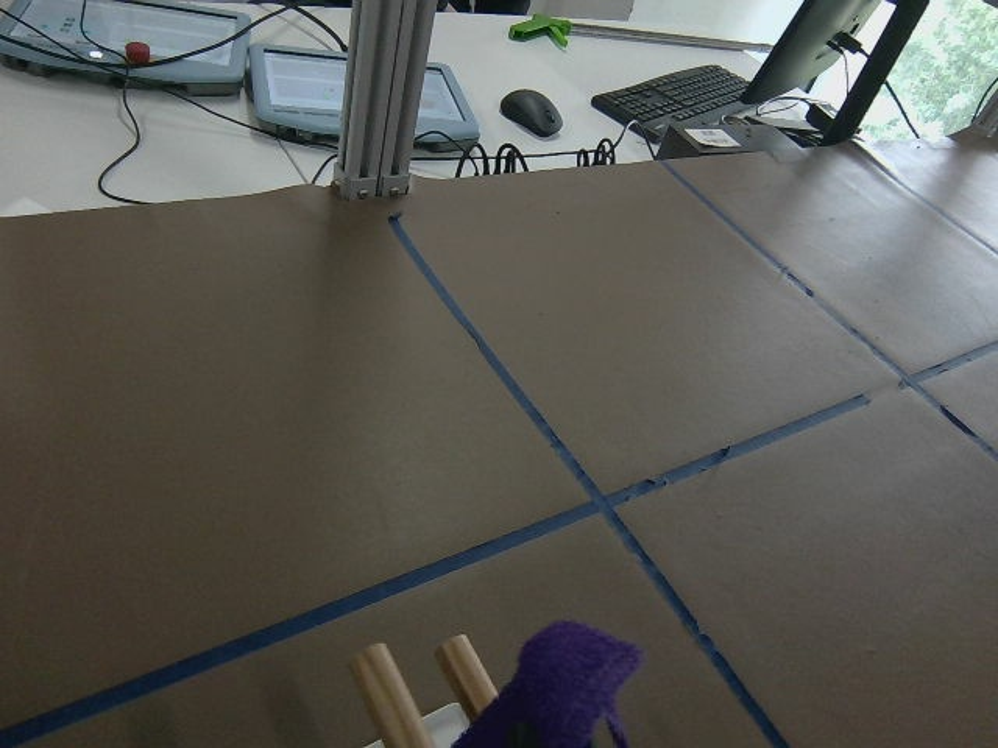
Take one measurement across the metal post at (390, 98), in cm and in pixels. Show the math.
Physical size ≈ 6.5 cm
Edge pixels: (345, 94), (419, 102)
Size in pixels = sqrt((419 - 345)^2 + (102 - 94)^2) = 74 px
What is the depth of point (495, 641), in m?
0.414
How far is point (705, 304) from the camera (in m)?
0.711
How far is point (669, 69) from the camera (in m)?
1.465
